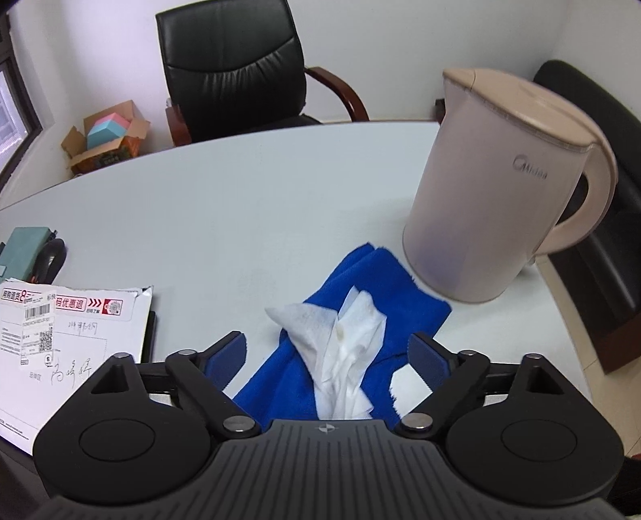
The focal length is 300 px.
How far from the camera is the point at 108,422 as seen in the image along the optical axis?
0.166 feet

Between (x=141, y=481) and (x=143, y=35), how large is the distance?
5.683ft

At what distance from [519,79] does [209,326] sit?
40.1 cm

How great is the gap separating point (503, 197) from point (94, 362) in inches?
16.78

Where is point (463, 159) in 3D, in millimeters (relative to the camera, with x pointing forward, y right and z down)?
(222, 118, -83)

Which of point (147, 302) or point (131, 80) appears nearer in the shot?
point (147, 302)

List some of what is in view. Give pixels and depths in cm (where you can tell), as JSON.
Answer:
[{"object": "envelope", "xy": [46, 340]}, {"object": "blue cloth", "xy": [373, 291], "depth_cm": 31.2}, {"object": "white tissue", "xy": [345, 340], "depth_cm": 26.0}]

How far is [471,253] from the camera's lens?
27.1cm

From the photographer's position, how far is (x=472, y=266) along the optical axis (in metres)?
0.28

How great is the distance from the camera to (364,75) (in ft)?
4.96

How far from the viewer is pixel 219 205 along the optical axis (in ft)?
1.36

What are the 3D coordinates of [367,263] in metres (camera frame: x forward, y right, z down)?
(0.320, 0.050, 0.004)

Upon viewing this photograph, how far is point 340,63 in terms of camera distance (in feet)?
4.70

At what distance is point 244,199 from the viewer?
42.2 centimetres

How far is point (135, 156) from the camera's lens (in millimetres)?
1317

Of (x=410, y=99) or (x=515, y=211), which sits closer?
(x=515, y=211)

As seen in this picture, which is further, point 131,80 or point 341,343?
point 131,80

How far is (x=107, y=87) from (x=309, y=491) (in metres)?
1.88
